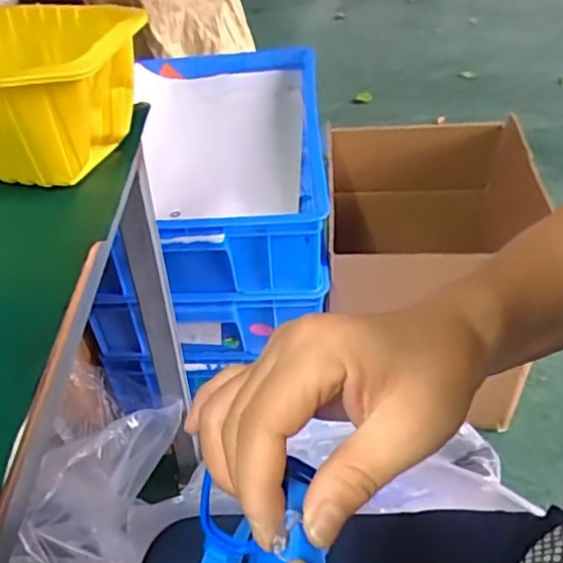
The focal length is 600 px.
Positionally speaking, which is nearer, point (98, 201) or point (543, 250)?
point (543, 250)

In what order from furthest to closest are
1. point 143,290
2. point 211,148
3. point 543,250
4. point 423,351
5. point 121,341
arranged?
point 211,148 > point 121,341 > point 143,290 > point 543,250 > point 423,351

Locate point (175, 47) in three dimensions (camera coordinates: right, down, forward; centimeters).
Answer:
(-30.5, -66.5, 174.4)

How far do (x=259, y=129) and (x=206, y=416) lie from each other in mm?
1153

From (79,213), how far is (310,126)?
57.2cm

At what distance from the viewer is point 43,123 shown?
49.0 centimetres

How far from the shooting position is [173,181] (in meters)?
1.323

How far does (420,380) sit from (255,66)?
1.271 meters

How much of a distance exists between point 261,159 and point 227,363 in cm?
55.0

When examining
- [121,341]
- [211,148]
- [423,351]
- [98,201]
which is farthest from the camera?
[211,148]

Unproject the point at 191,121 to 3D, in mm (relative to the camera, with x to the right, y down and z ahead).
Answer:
(-191, -334, 1279)

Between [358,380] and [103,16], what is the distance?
1.659 feet

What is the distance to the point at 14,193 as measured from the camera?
0.554m

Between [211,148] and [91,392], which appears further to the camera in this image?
[211,148]

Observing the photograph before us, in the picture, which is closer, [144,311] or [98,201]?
[98,201]

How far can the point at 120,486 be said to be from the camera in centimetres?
93.2

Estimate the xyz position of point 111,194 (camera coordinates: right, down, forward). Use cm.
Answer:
(-16.5, -8.4, 57.7)

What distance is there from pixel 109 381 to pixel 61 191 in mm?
549

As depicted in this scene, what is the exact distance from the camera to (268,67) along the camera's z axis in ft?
4.543

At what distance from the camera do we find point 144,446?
94.9cm

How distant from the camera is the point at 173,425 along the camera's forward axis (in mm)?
940

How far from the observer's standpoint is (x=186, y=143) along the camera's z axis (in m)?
1.277

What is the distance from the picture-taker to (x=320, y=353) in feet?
0.670
